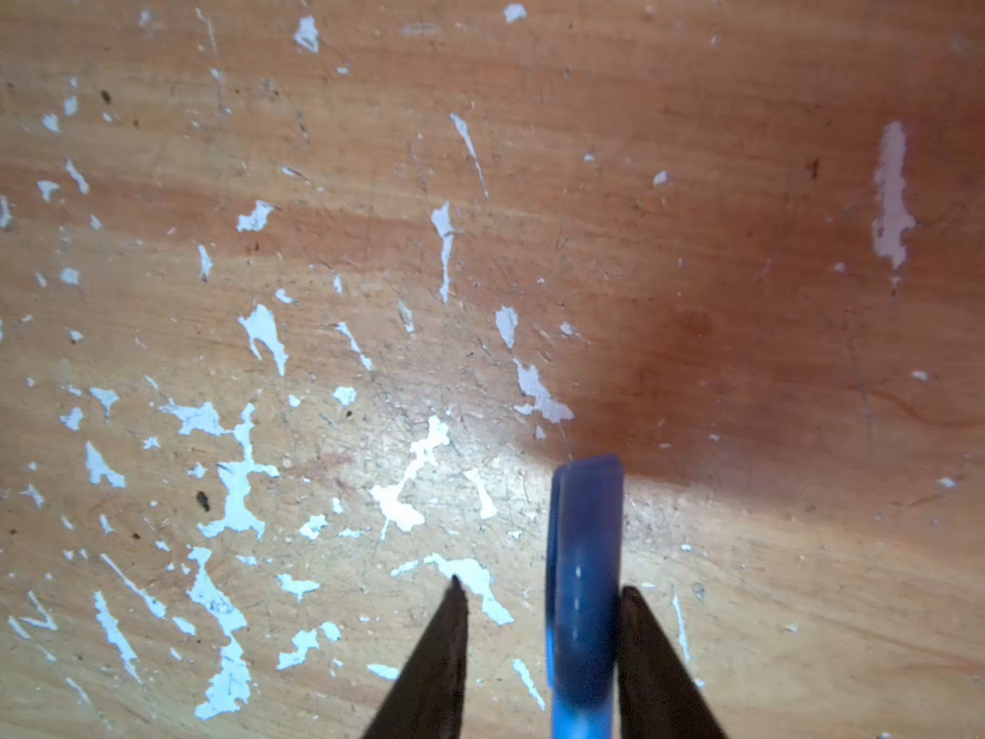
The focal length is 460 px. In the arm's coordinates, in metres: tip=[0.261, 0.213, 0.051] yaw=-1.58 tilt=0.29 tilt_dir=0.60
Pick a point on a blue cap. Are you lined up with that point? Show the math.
Blue cap: at (586, 593)
Where the gripper would land: (536, 612)
Error right in the picture ≈ 0.010 m
Error up in the picture ≈ 0.011 m
Picture right, in the arm's axes = (cos(yaw), sin(yaw)) = (cos(-1.58), sin(-1.58)) = (-0.009, -1.000)
Picture up, in the arm's axes = (-sin(yaw), cos(yaw)) = (1.000, -0.009)
Move = error right × picture right + error up × picture up = 0.010 × (-0.009, -1.000) + 0.011 × (1.000, -0.009) = (0.011, -0.010) m
New position = tip + move = (0.261, 0.213) + (0.011, -0.010) = (0.272, 0.203) m
Length of the move = √(0.011² + (-0.010)²) = 0.015 m
Lined up (within 0.02 m)? 0.015 < 0.02, so yes
